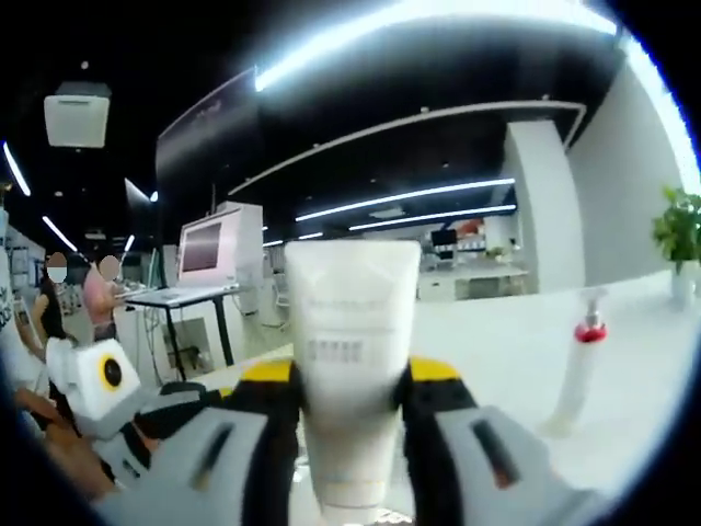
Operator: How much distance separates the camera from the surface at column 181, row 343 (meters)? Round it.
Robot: 1.42 m.
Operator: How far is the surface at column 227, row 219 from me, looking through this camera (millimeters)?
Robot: 648 mm.
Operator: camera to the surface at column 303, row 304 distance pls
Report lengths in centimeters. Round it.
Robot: 9 cm.
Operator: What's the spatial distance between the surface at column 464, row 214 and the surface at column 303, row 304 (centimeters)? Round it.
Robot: 539 cm.
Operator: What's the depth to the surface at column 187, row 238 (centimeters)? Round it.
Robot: 70 cm.
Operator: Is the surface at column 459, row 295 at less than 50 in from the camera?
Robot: No.
